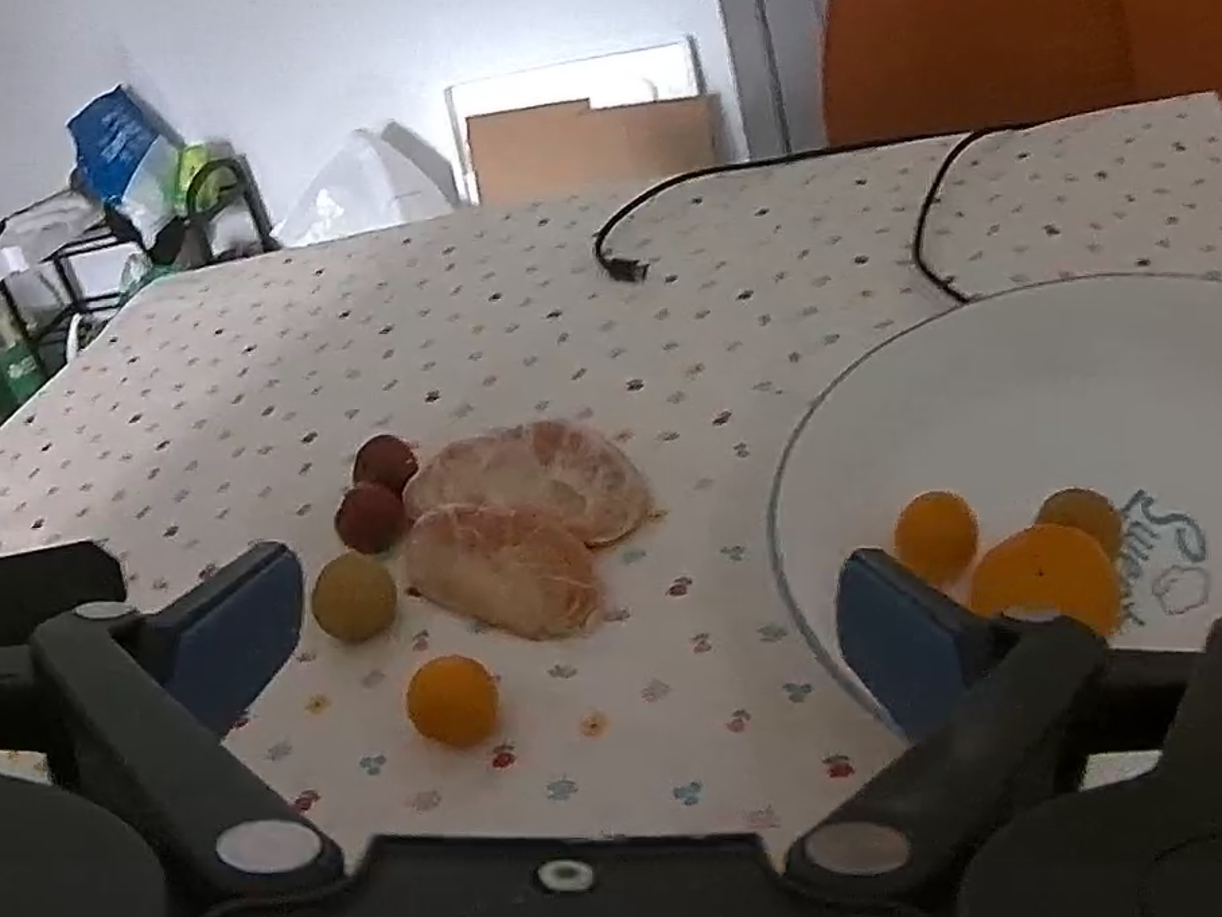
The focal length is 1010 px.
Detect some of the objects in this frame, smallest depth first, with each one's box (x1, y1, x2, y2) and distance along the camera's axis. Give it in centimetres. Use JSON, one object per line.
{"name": "small orange fruit", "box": [970, 524, 1120, 638], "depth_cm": 21.4}
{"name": "small orange fruit", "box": [1035, 489, 1122, 559], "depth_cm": 23.4}
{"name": "small orange fruit", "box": [406, 656, 499, 749], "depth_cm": 25.3}
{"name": "small orange fruit", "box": [892, 491, 978, 586], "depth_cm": 25.3}
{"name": "green round fruit", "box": [311, 552, 397, 644], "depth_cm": 30.0}
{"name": "dark red round fruit", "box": [335, 482, 406, 553], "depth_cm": 34.0}
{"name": "dark red round fruit", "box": [353, 434, 419, 494], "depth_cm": 36.2}
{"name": "white plastic bag", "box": [275, 131, 454, 248], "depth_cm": 170.8}
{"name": "cardboard box", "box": [467, 96, 716, 205], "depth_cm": 176.6}
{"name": "blue plastic bag", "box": [67, 86, 183, 248], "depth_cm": 182.1}

